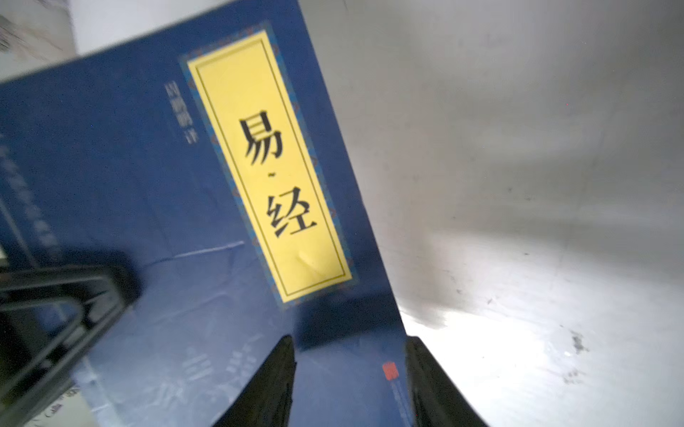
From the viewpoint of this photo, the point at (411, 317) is 15.8 cm away.
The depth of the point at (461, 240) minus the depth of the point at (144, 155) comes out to 4.8 cm.
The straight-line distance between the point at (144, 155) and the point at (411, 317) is 16.1 cm.
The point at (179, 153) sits 8.9 cm from the camera.
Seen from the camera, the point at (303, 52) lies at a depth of 8.5 cm.
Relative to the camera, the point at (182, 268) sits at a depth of 9.6 cm.
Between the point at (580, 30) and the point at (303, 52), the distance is 11.6 cm.
